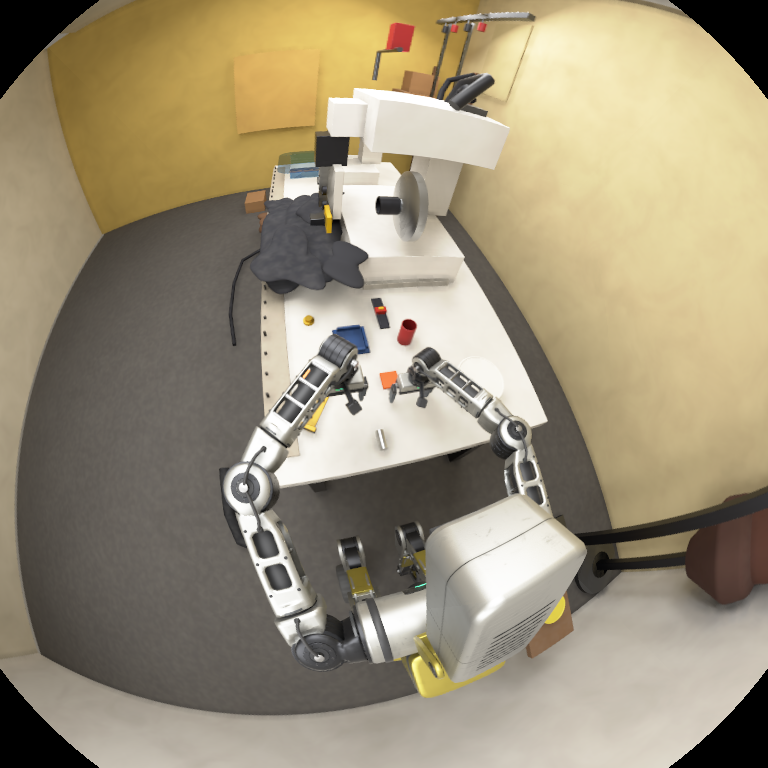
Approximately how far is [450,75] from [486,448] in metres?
4.10

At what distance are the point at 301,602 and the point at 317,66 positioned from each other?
3.92 meters

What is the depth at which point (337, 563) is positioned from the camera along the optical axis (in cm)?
129.0

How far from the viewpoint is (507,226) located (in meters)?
2.27

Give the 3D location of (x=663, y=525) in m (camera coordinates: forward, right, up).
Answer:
(0.698, 1.186, -0.600)

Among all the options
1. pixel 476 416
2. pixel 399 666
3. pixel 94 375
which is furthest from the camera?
pixel 94 375

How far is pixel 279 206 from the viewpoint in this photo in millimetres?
1343

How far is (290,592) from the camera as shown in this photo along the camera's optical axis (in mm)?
344

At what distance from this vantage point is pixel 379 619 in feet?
1.12

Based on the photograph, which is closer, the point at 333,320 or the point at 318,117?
the point at 333,320

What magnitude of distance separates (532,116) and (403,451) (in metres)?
2.79

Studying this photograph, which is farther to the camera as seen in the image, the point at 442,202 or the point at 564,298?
the point at 564,298

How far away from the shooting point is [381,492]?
1.51 m

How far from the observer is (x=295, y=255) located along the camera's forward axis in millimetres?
1032

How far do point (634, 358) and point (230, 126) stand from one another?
14.443ft

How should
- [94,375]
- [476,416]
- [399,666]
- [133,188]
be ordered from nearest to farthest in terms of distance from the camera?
[476,416] < [399,666] < [94,375] < [133,188]

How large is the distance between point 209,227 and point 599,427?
4110mm

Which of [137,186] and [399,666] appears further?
[137,186]

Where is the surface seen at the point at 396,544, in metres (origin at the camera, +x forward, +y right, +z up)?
(1.083, 0.053, -0.675)

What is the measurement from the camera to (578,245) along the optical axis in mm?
1587

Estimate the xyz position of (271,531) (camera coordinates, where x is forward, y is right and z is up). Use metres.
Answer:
(0.375, -0.171, -0.224)

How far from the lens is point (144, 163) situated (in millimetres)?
1868

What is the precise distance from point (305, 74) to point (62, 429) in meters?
4.03
